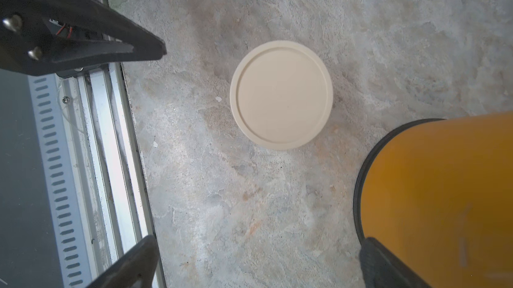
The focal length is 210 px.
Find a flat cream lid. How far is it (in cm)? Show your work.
Pixel: (281, 95)
Edge pixels: (230, 103), (332, 86)
Apparent size = sqrt((332 - 230)^2 + (103 - 86)^2) = 103 px
Actual size ≈ 8.1 cm
Distance from the camera = focal length * actual size / apparent size = 210 * 8.1 / 103 = 16.5 cm
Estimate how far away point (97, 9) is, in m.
0.117
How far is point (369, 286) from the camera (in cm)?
8.7
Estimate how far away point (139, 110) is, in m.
0.308
